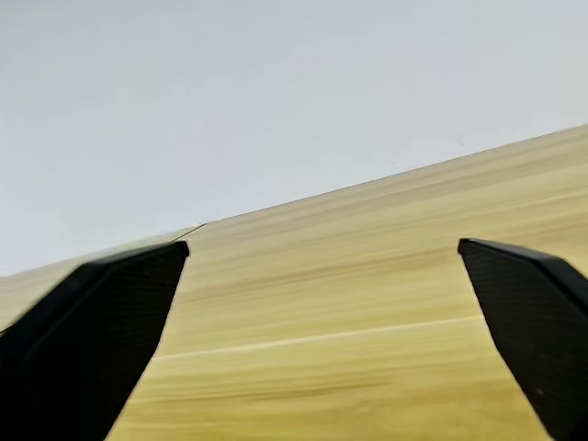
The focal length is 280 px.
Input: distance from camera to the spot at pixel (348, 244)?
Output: 36.5 cm.
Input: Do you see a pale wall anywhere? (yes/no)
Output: Yes.
